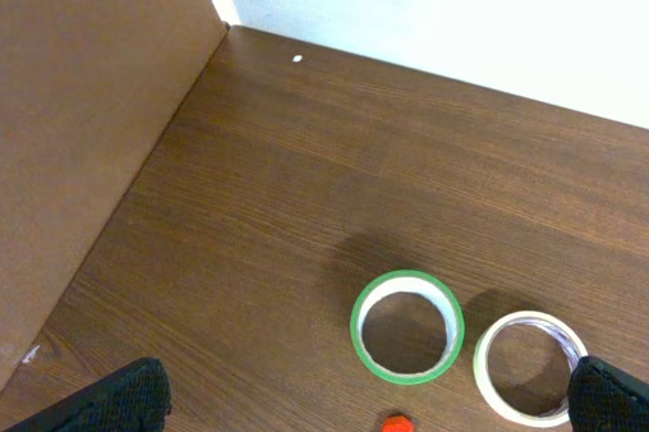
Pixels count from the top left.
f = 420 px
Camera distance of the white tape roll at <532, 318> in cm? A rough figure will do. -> 36
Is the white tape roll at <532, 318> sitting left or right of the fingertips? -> right
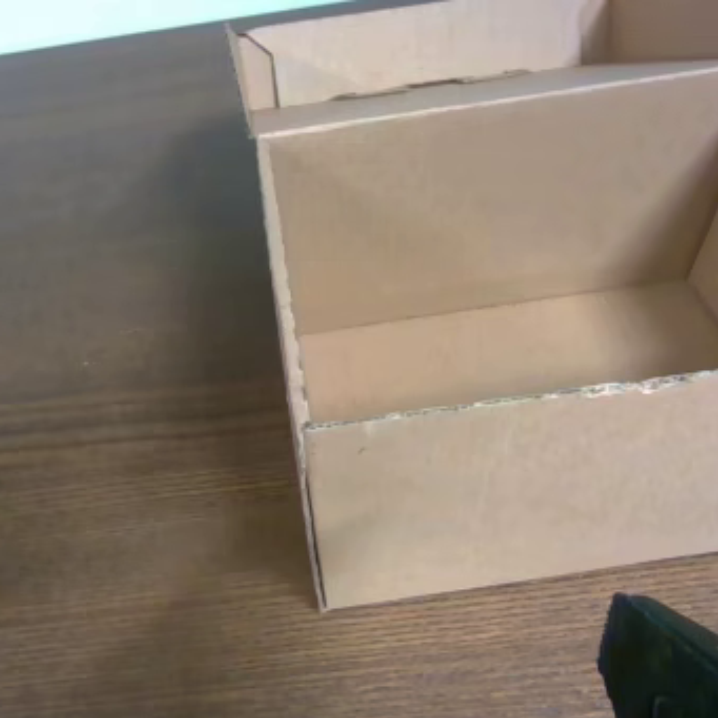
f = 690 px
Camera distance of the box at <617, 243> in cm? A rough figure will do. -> 29
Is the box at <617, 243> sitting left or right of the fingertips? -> right
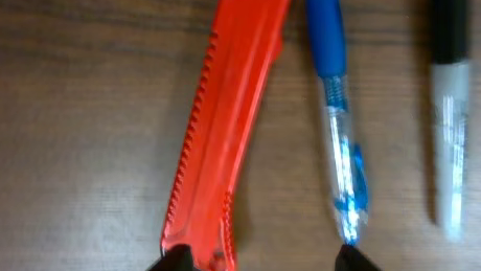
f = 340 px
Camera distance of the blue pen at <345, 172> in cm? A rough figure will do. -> 15
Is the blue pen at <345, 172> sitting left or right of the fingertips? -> right
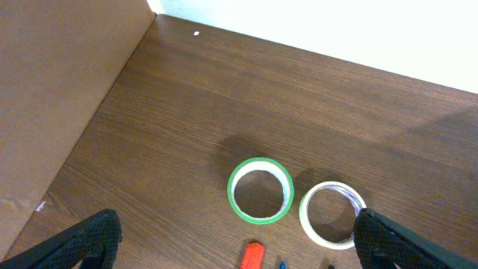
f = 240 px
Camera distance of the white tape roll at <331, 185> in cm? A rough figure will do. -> 36
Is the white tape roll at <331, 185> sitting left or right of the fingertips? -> right
